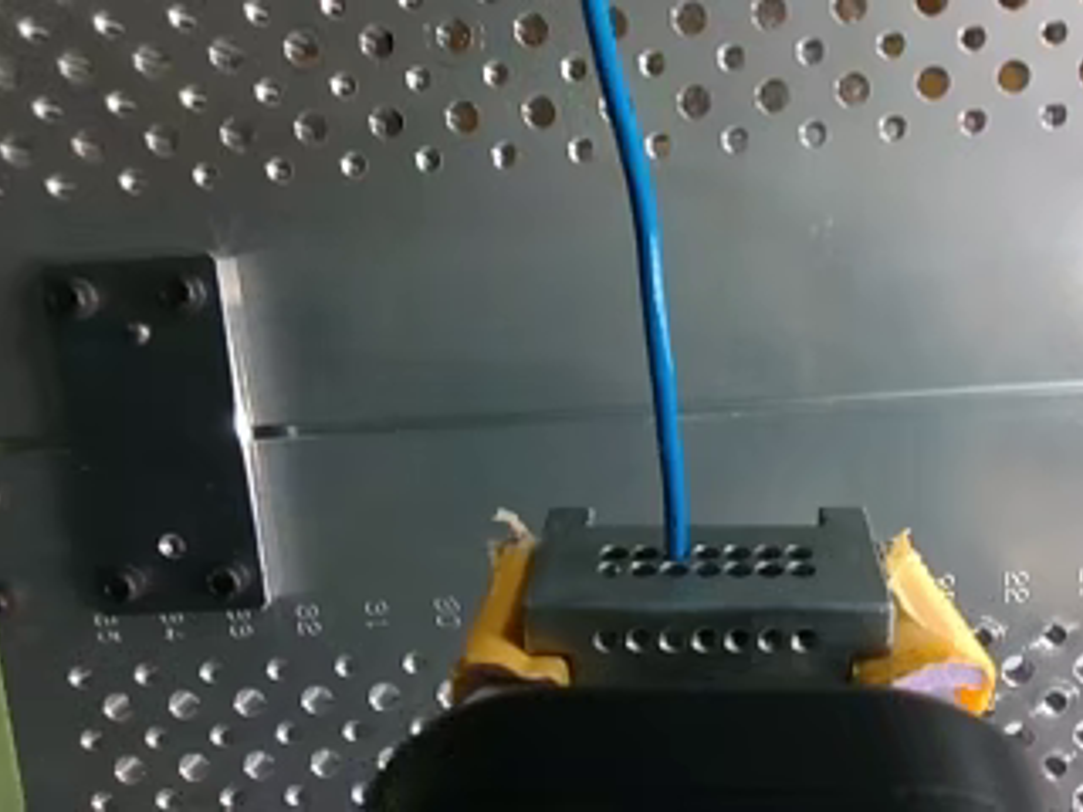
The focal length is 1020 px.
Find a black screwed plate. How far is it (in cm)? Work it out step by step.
Location: (133, 441)
Opposite edges: (130, 262), (169, 609)
Size in pixels = sqrt((169 - 130)^2 + (609 - 262)^2) = 349 px
Physical size: about 9.6 cm
Depth = focal length * physical size / size in pixels = 1020 * 9.6 / 349 = 28.1 cm
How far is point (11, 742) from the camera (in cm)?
30.5
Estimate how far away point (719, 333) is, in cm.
27.3
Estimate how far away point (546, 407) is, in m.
0.28
